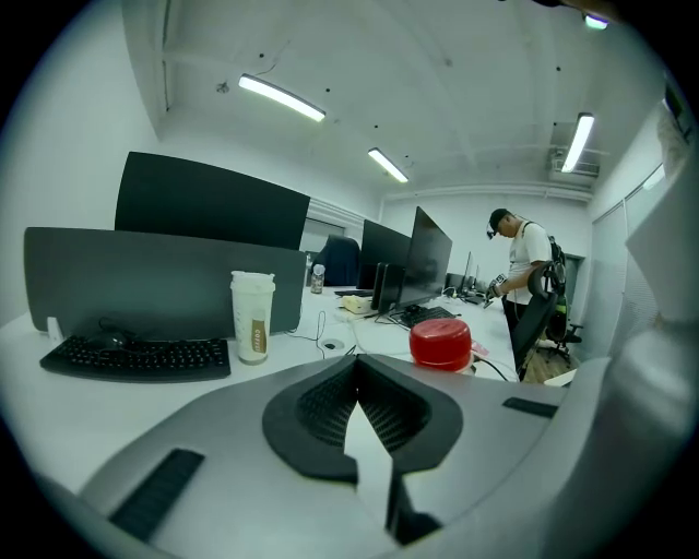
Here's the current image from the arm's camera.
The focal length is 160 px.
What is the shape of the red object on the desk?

The red object is round, like a short cylinder.

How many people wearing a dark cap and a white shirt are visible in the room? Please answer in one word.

One

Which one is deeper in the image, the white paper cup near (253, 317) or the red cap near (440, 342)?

Probably the white paper cup.

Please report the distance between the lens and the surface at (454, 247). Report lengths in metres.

Looks like 3.04 m.

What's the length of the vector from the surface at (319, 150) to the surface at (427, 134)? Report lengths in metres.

Around 2.11 m.

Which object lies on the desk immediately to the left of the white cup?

A black keyboard

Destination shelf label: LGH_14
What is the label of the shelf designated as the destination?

The destination shelf is labelled LGH_14.

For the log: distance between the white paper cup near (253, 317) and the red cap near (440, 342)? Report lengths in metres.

Straight line: 0.32 m.

